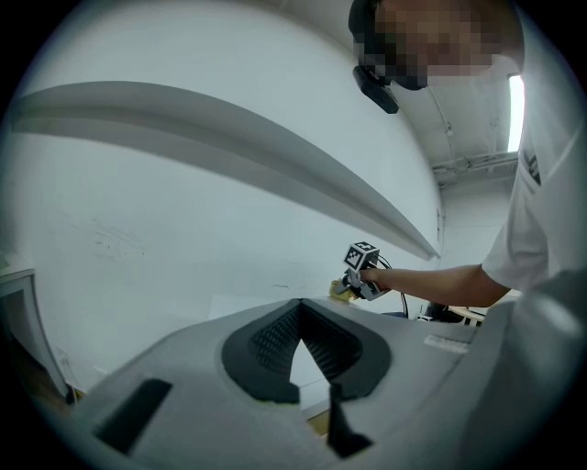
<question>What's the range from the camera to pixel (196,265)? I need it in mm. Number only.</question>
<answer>386</answer>
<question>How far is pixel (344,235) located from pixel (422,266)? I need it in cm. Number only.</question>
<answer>198.5</answer>
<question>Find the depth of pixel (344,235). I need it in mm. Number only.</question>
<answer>722</answer>
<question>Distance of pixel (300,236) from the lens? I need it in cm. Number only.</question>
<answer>58.5</answer>
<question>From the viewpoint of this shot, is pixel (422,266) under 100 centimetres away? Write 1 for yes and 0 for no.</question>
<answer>0</answer>
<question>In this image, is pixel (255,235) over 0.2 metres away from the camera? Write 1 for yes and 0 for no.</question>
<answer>1</answer>
